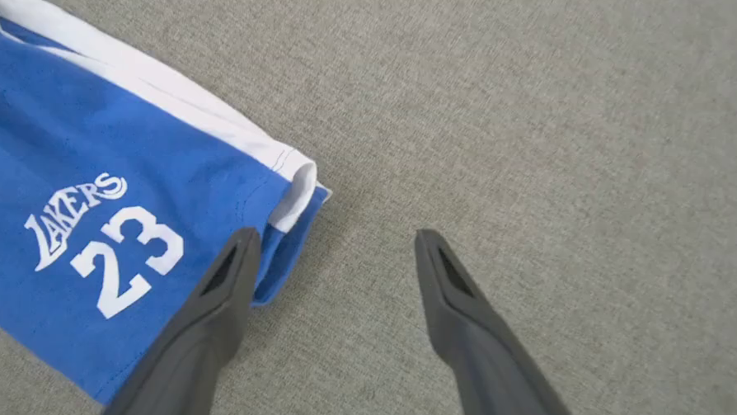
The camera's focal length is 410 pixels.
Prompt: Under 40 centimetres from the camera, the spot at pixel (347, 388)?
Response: Yes.

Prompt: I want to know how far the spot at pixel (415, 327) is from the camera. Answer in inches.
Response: Estimated at 7.5 inches.

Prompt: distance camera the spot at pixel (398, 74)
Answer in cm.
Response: Depth: 20.4 centimetres.

